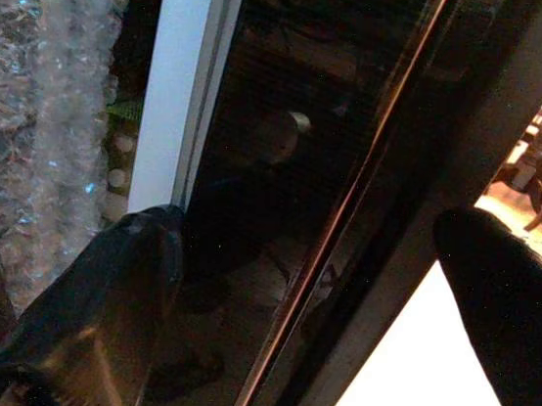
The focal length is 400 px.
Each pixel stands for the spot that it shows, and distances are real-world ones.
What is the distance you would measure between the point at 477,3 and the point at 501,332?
61 mm

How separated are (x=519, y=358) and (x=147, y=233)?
0.071 m

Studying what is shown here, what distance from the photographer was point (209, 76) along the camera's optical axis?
8.4 cm

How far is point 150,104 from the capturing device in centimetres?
9.8

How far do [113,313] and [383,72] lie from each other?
0.211 ft

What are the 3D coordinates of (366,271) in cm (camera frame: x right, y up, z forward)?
(2.4, -1.7, 10.0)

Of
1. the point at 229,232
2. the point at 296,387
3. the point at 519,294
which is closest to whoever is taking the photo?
the point at 519,294

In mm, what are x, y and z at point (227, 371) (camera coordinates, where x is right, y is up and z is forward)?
(-13, -50, 119)

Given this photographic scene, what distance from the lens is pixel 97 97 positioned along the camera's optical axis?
0.109m

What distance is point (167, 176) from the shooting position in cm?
10.1

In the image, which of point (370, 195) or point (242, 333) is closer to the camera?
point (370, 195)

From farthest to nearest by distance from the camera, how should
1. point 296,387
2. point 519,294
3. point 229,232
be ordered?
point 296,387 → point 229,232 → point 519,294

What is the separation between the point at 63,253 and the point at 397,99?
115 millimetres

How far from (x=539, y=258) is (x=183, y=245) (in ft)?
0.239

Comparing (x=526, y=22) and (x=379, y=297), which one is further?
(x=379, y=297)

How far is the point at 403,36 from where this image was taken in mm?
73

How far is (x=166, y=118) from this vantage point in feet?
0.319

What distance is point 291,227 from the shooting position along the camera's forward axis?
0.306 feet

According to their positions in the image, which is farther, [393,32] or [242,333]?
[242,333]

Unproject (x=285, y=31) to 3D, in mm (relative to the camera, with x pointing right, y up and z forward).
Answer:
(3, 33, 74)

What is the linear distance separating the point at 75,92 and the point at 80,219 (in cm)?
4.1

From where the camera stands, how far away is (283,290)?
103mm

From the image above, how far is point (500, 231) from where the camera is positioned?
82 mm
